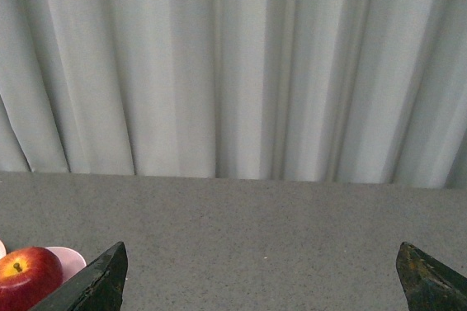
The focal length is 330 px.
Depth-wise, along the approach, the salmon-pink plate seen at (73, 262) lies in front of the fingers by 24.5 centimeters.
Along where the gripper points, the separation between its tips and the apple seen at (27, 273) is 18.4 centimeters.
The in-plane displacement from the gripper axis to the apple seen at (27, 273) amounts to 23.4 centimeters to the left and 20.7 centimeters down.
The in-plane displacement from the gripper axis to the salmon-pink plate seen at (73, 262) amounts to 21.7 centimeters to the left and 25.0 centimeters down.
